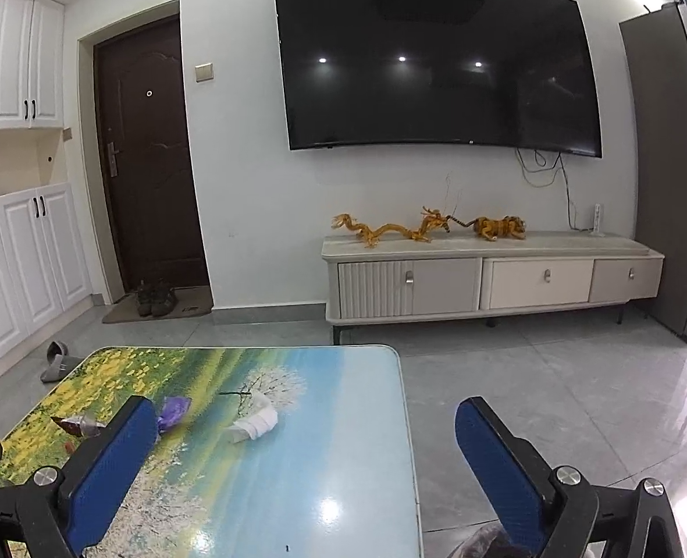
Tell me which of the point at x=298, y=138 and the point at x=140, y=213 is more distant from the lens.
(A) the point at x=298, y=138
(B) the point at x=140, y=213
B

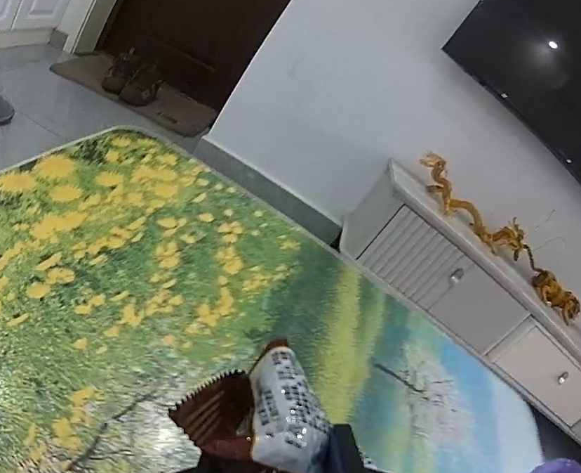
Tell me which of the point at x=320, y=314 and the point at x=102, y=332 is more distant from the lens.
(A) the point at x=320, y=314
(B) the point at x=102, y=332
A

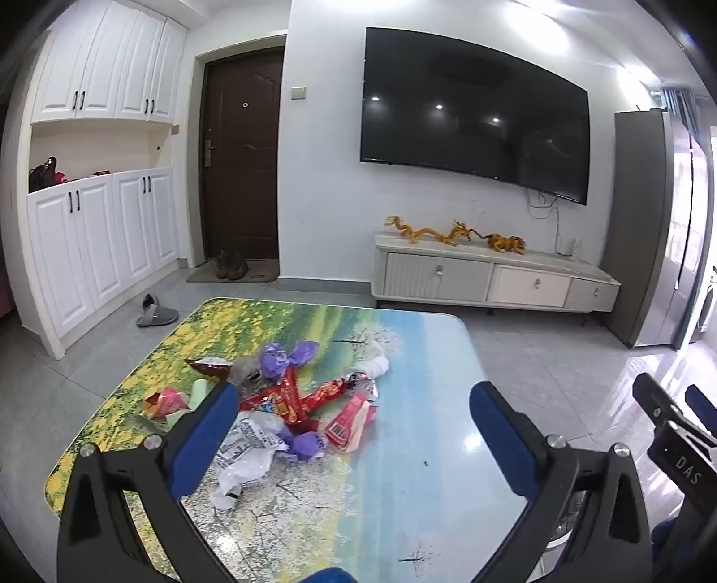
Tell me which of the point at x=287, y=460 and the point at x=495, y=127 is more distant from the lens.
(A) the point at x=495, y=127
(B) the point at x=287, y=460
A

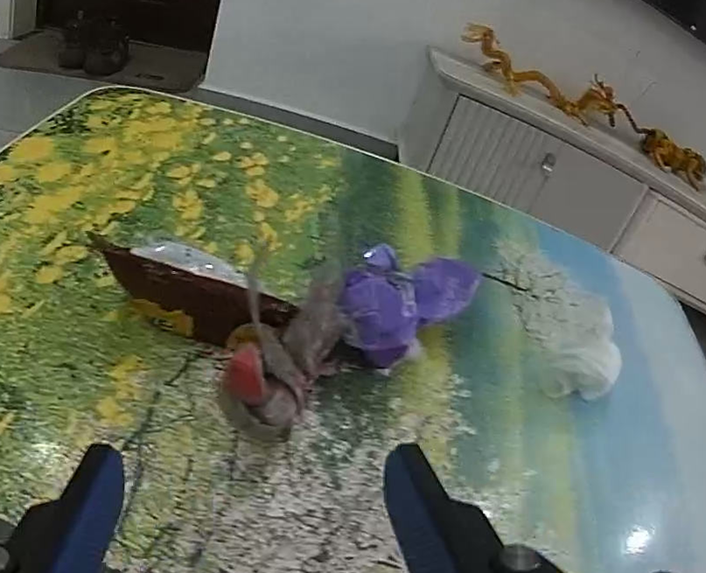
Tell me which of the point at x=122, y=142 and the point at x=655, y=190 is more distant from the lens.
(A) the point at x=655, y=190
(B) the point at x=122, y=142
A

